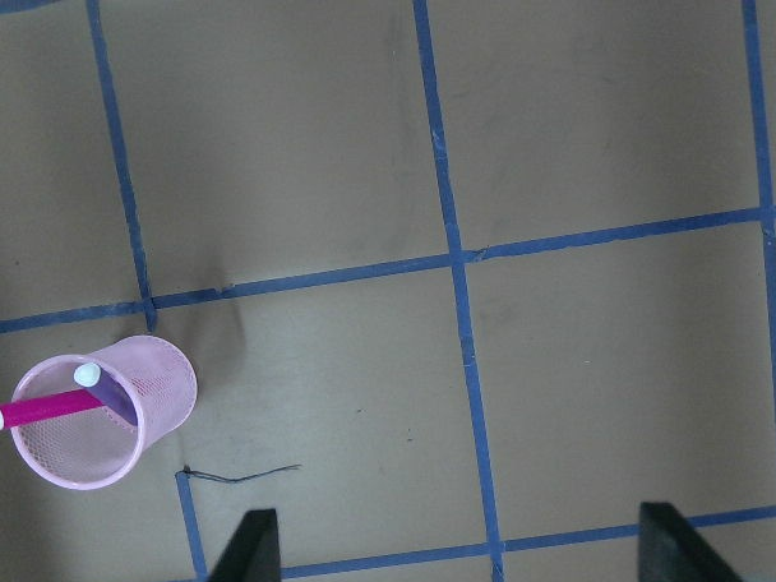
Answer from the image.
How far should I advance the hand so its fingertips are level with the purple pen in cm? around 19.7 cm
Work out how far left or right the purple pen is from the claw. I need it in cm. left 20.6 cm
